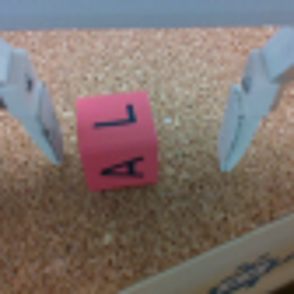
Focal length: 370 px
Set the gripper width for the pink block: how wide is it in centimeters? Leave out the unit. 3.4
